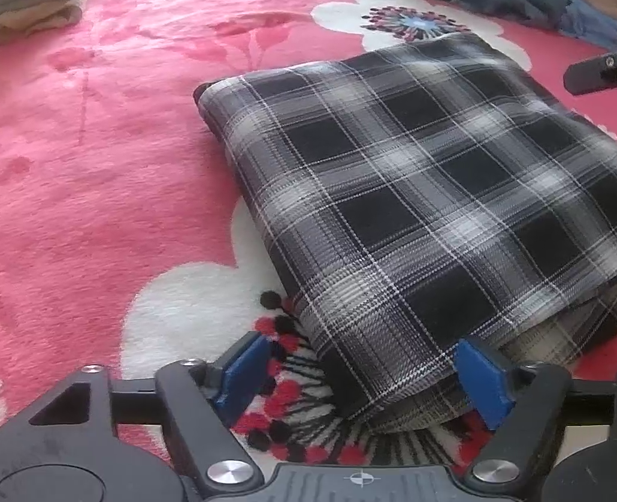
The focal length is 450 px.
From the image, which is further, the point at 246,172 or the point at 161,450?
the point at 246,172

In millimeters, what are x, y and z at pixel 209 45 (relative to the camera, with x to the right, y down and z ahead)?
(-96, -187, 378)

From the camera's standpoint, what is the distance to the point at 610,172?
8.44 inches

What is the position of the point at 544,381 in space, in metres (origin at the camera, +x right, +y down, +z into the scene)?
(0.053, 0.031, 0.089)

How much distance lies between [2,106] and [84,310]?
24.9cm

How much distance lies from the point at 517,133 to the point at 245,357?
20.1 cm

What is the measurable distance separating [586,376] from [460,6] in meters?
0.510

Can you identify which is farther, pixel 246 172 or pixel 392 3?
pixel 392 3

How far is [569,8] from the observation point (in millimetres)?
478

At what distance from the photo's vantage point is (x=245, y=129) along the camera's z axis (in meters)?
0.234

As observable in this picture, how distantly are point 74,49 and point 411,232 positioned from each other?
390 millimetres

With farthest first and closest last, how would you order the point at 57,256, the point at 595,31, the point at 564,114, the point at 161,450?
1. the point at 595,31
2. the point at 564,114
3. the point at 57,256
4. the point at 161,450

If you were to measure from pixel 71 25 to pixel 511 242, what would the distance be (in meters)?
0.511

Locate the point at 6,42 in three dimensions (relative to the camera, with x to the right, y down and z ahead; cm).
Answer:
(-36.5, -23.6, 39.6)

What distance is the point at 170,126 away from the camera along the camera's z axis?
0.289 meters

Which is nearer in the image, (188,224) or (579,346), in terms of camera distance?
(579,346)

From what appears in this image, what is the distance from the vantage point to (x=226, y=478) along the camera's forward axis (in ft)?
0.201

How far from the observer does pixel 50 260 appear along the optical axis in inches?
8.30

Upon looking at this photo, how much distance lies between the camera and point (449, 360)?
160mm

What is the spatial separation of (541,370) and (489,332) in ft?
0.239

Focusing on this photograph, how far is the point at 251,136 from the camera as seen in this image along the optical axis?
0.753 ft

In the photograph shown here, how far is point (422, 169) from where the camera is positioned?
219 mm

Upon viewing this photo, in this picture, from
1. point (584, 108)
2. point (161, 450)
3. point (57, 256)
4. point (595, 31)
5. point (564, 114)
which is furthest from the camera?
point (595, 31)
